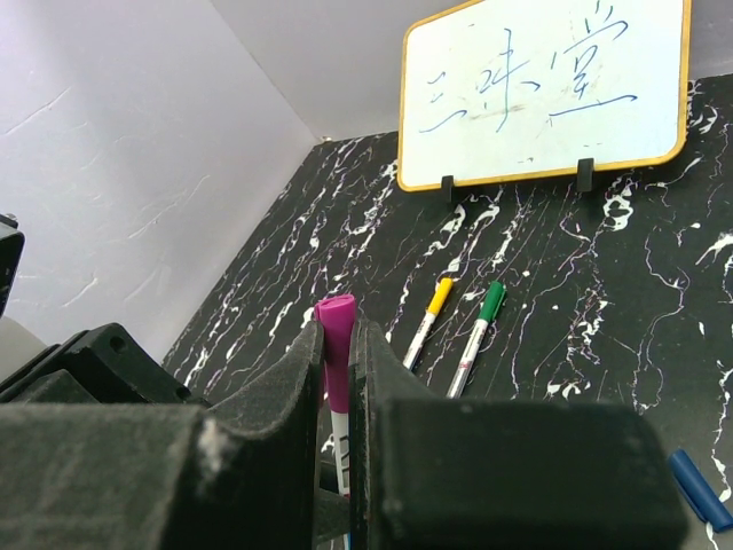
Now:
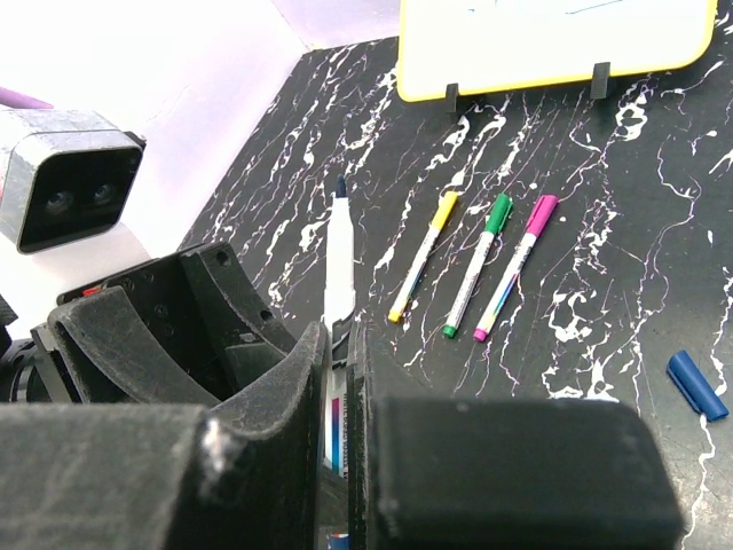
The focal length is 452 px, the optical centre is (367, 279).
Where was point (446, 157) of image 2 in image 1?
[442, 244]
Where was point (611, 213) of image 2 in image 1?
[602, 302]
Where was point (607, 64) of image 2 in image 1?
[590, 160]
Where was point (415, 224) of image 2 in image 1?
[412, 309]
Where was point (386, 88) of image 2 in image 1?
[388, 178]
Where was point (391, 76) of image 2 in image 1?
[393, 166]
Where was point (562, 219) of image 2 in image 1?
[555, 307]
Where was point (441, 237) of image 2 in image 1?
[437, 323]
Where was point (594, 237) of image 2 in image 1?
[587, 326]
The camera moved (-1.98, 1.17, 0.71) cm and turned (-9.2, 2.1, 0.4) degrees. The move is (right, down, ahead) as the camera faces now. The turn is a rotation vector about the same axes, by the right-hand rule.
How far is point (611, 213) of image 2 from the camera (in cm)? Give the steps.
In image 1: (602, 302)
Lens distortion: small
Corrected for the turn = (602, 302) rotated by (9.2, -2.1, -0.4) degrees = (582, 228)
Shift in x = 582 - 611 = -29 px
Pixels from centre = 582 - 367 = 215 px
Depth = (focal length · move right - pixels from centre · move ahead) / shift = (452 · (-1.98) - 215 · 0.71) / (-29) = (-894.96 - 152.65) / (-29) = -1047.61 / (-29) = 36.1 cm
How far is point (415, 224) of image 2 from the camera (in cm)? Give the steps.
In image 1: (412, 309)
Lens distortion: small
Corrected for the turn = (412, 309) rotated by (9.2, -2.1, -0.4) degrees = (395, 236)
Shift in x = 395 - 415 = -20 px
Pixels from centre = 395 - 367 = 28 px
Depth = (focal length · move right - pixels from centre · move ahead) / shift = (452 · (-1.98) - 28 · 0.71) / (-20) = (-894.96 - 19.88) / (-20) = -914.84 / (-20) = 45.7 cm
